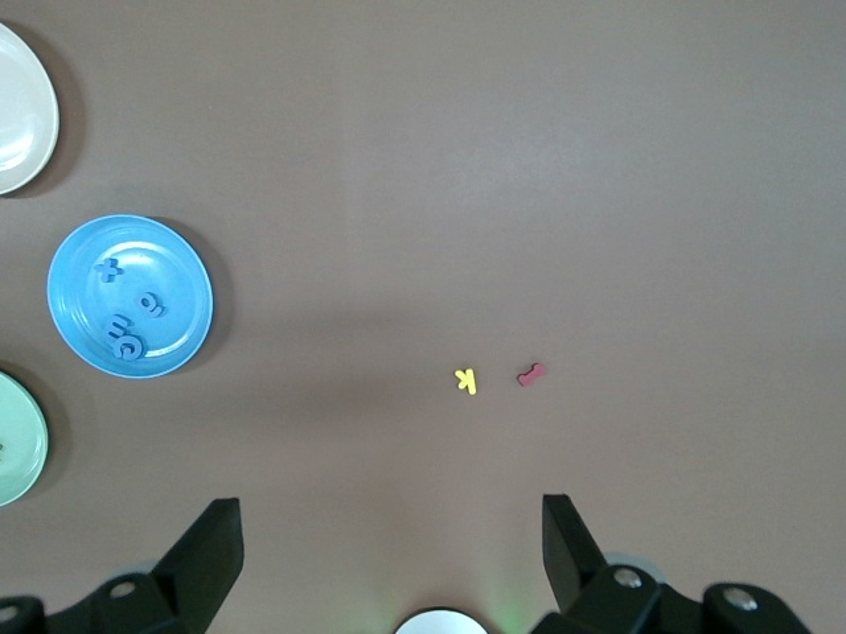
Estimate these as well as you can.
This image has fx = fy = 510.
Input: Ignore everything else; how wide is the blue plate at (180, 284)? A rough figure will do.
Output: Roughly 20 cm
Input: distance from camera to the blue plate at (180, 284)? A rough figure will do.
Output: Roughly 62 cm
